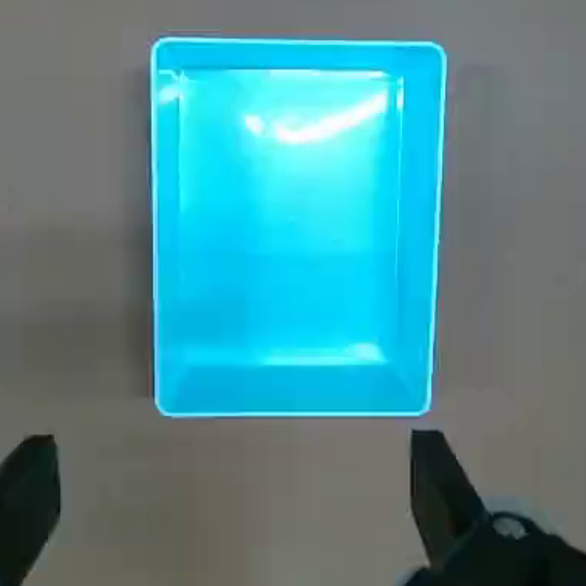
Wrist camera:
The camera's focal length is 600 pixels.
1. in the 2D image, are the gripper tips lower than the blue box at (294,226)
Yes.
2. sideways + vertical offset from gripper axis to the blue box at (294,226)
3 cm right and 0 cm up.
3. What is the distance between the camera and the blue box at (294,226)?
60 cm.
